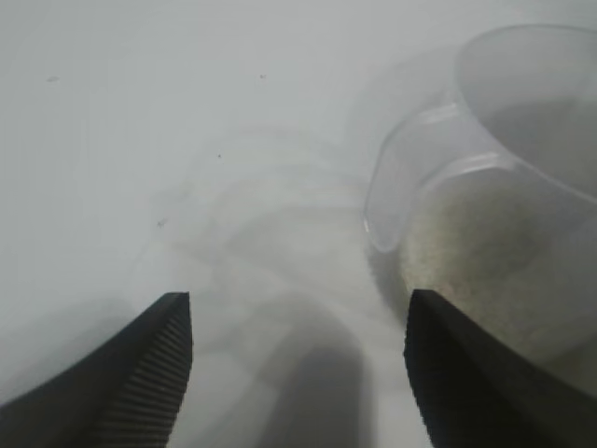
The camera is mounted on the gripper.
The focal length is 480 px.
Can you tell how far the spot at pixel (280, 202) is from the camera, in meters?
Around 0.188 meters.
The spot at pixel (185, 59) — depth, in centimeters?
Around 24.7 centimeters.
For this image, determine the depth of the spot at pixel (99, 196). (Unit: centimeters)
Around 18.5 centimeters.
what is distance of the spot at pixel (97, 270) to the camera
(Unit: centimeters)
Around 16.4 centimeters.
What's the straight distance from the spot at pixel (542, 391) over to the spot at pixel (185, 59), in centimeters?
Around 22.4 centimeters.
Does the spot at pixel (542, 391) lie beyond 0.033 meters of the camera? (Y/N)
Y.
